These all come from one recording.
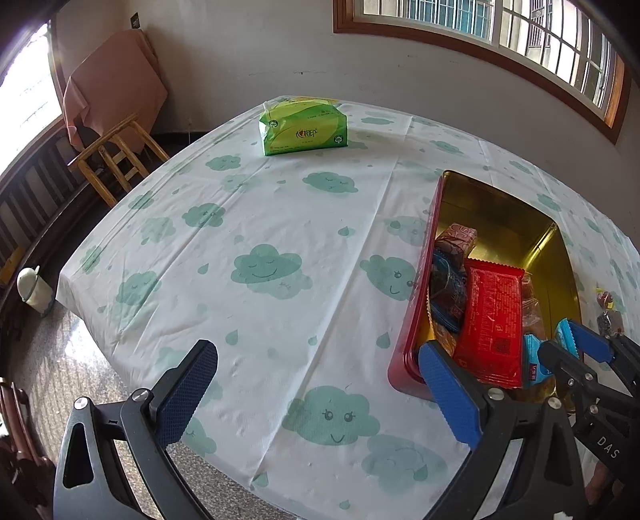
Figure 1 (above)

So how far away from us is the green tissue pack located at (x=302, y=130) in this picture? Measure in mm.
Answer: Seen from the camera, the green tissue pack located at (x=302, y=130) lies at a depth of 326 millimeters.
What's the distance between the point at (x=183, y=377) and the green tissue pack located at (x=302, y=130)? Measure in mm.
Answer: The distance from the point at (x=183, y=377) to the green tissue pack located at (x=302, y=130) is 355 millimeters.
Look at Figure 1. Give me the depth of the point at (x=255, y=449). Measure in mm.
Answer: From the lens, the point at (x=255, y=449) is about 138 millimeters away.
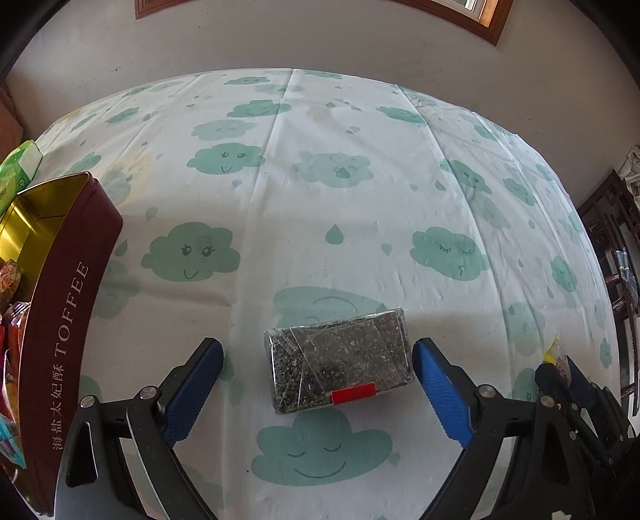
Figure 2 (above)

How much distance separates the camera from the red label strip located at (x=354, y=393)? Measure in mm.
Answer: The distance from the camera to the red label strip located at (x=354, y=393) comes out to 89 millimeters.
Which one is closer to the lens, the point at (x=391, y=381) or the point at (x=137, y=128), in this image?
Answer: The nearer to the camera, of the point at (x=391, y=381) and the point at (x=137, y=128), is the point at (x=391, y=381).
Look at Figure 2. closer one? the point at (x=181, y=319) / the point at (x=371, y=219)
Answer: Between the point at (x=181, y=319) and the point at (x=371, y=219), the one closer to the camera is the point at (x=181, y=319).
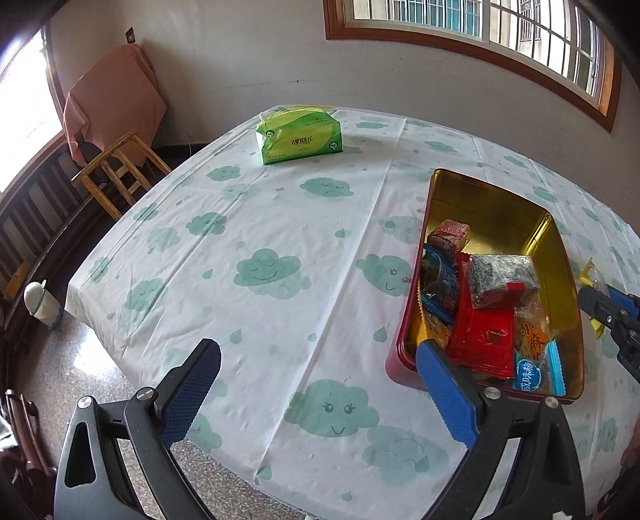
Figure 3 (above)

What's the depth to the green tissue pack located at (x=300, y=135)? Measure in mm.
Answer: The distance from the camera to the green tissue pack located at (x=300, y=135) is 342 millimeters.
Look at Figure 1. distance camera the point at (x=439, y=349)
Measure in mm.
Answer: Judging by eye, the point at (x=439, y=349) is 96 millimeters from the camera.
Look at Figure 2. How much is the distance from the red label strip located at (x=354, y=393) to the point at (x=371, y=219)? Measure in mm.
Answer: The red label strip located at (x=354, y=393) and the point at (x=371, y=219) are 115 millimeters apart.
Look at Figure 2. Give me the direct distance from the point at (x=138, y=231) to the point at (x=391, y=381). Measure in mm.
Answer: The 3D distance between the point at (x=138, y=231) and the point at (x=391, y=381) comes to 181 millimeters.
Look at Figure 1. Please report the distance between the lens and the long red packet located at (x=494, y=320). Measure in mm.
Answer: Looking through the camera, the long red packet located at (x=494, y=320) is about 148 millimeters away.
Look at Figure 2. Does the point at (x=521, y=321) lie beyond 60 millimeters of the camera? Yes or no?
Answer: Yes
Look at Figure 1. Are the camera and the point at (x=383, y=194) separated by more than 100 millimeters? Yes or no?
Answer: Yes
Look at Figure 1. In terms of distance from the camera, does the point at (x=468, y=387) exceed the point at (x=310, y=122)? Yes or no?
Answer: No
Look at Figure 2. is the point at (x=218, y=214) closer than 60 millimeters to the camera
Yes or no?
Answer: No
